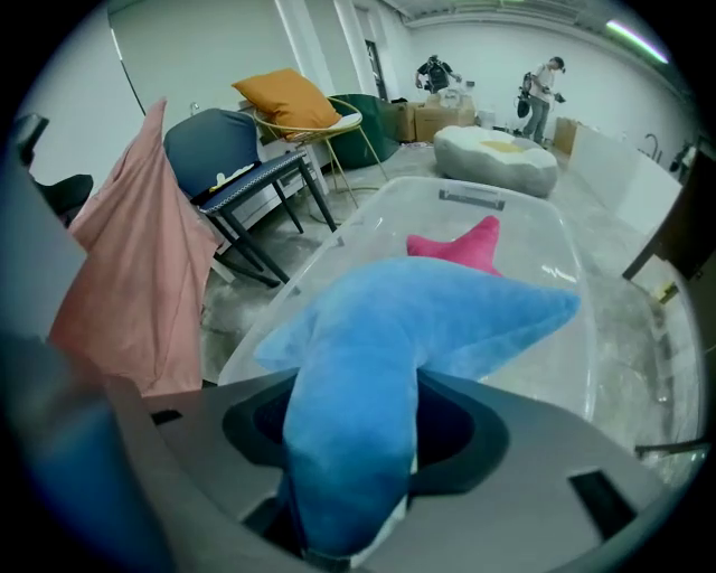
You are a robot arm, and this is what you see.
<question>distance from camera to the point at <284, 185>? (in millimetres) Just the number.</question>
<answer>911</answer>
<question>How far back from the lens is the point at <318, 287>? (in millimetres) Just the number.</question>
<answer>294</answer>
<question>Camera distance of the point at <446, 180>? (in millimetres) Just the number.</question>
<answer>355</answer>
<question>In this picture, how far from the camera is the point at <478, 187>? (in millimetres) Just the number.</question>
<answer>321</answer>
